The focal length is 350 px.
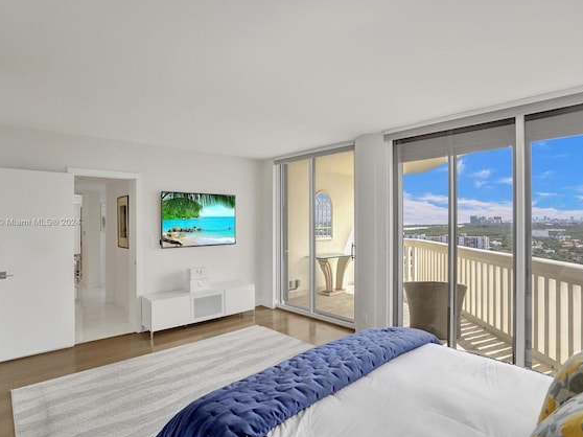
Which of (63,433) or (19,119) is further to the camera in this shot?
(19,119)

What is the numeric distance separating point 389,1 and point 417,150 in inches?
99.0

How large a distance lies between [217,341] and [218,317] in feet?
2.95

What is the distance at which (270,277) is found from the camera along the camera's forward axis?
5.84 m

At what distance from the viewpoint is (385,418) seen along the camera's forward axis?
1.51 m

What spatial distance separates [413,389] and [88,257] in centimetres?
786

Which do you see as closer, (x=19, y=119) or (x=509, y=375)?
(x=509, y=375)

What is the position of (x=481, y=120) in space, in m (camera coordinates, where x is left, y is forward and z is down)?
(-1.79, 3.38, -0.92)

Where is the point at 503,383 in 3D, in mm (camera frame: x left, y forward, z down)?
(-1098, 1848, 856)

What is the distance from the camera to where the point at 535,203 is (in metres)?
3.17

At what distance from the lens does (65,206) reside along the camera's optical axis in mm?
3932

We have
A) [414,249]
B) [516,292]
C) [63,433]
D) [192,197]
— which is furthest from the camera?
[192,197]

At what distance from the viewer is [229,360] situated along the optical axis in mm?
3593

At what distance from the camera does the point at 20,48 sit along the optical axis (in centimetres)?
206

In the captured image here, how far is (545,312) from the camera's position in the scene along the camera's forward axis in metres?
3.15

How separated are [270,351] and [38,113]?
3.35 m

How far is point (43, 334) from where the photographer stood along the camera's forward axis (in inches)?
149

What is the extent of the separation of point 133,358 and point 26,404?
3.44 feet

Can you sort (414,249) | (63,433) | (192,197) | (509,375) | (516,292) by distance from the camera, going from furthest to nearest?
(192,197)
(414,249)
(516,292)
(63,433)
(509,375)

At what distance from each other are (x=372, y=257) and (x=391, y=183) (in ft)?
2.98

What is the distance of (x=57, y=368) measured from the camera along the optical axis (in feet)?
11.2

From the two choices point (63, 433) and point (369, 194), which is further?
point (369, 194)

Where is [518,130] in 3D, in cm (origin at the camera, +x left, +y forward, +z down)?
(-202, 321, -79)
